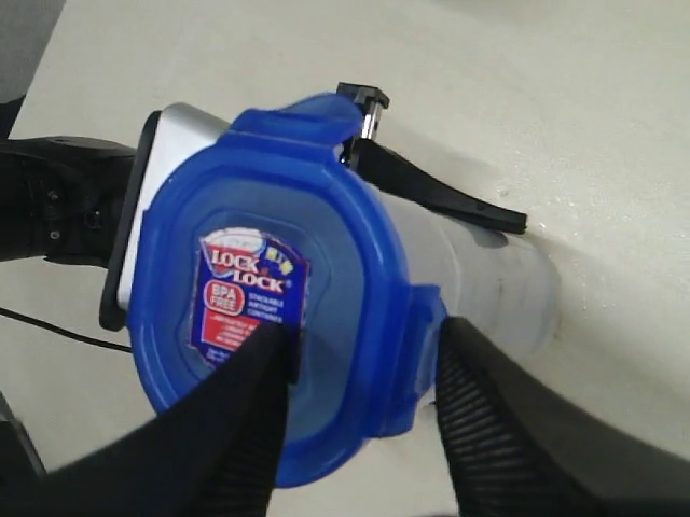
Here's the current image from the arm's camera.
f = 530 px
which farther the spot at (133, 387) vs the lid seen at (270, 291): the spot at (133, 387)
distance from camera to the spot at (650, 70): 241 mm
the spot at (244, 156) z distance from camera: 126 mm
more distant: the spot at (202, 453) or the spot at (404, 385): the spot at (404, 385)
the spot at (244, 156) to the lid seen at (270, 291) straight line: 33 mm
